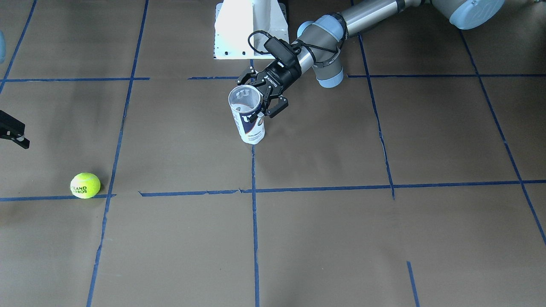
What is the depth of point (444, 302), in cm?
74.0
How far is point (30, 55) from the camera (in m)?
0.986
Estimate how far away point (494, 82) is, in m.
1.034
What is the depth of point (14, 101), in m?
0.918
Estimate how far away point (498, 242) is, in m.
0.807
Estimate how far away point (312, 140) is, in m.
0.915
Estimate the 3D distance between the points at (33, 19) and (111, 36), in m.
0.291
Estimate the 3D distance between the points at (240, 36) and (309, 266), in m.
0.781
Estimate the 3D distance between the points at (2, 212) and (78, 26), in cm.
67.5
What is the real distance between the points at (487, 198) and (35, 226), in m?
1.247
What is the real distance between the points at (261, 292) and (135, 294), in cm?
30.6
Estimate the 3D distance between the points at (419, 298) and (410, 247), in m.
0.122
